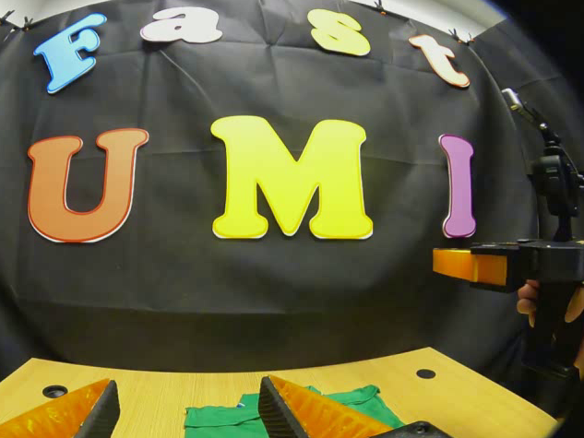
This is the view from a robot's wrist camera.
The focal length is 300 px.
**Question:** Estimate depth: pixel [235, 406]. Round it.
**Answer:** Maybe 41 centimetres.

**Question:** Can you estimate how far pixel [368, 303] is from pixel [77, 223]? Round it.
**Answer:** About 64 centimetres apart.

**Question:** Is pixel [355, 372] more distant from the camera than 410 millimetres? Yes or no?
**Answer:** Yes

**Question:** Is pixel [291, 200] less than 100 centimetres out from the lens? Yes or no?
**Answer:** Yes

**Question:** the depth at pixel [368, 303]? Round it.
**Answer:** Somewhere near 61 centimetres.

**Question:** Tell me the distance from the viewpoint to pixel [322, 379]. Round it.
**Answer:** About 53 centimetres.

